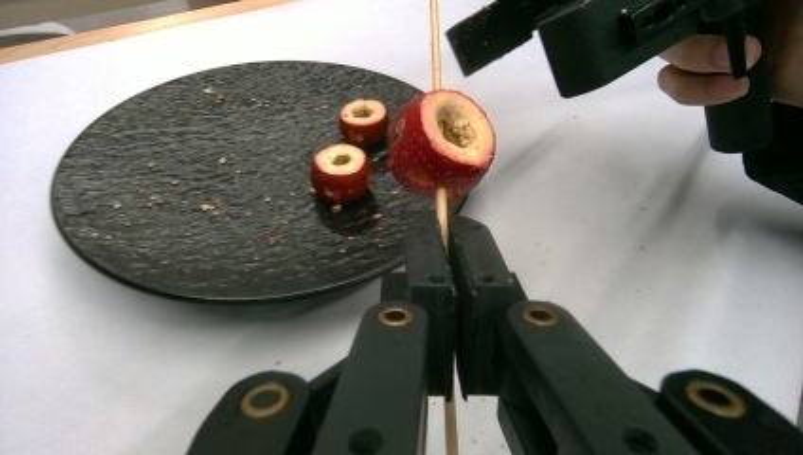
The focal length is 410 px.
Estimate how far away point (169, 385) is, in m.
0.150
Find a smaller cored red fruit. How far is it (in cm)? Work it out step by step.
Position in the image: (341, 165)
Edges: (311, 174), (368, 174)
Size in the image = 368 - 311 = 57 px
True size ≈ 2.8 cm
Distance from the camera = focal length × true size / size in the image = 410 × 2.8 / 57 = 20.1 cm
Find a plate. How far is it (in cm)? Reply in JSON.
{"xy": [190, 213], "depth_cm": 19.5}
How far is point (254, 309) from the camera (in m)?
0.174
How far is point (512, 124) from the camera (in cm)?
29.9
